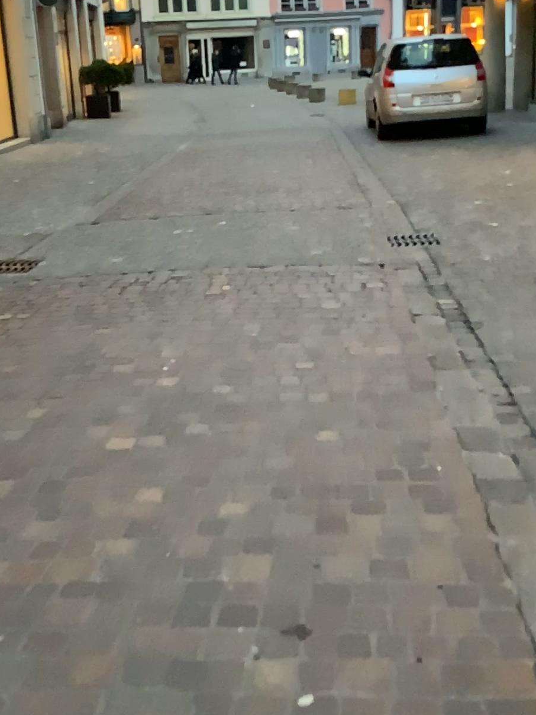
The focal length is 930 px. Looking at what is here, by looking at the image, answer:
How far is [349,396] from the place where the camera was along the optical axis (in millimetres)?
3714

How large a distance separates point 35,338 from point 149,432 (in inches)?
57.3

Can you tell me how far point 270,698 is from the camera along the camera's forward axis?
79.5 inches

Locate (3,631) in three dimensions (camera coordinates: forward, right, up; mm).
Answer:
(2277, -626, -647)

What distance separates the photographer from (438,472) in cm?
303

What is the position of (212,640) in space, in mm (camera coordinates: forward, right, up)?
(2212, -128, -647)

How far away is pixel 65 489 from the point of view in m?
3.01

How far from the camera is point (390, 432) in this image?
11.0 ft

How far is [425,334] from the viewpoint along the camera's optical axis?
14.6 ft

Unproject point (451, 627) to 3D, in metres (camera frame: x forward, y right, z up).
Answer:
(2.23, 0.43, -0.62)

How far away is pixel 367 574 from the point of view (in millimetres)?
2464

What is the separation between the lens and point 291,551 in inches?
102

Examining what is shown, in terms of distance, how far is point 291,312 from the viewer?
16.0 feet
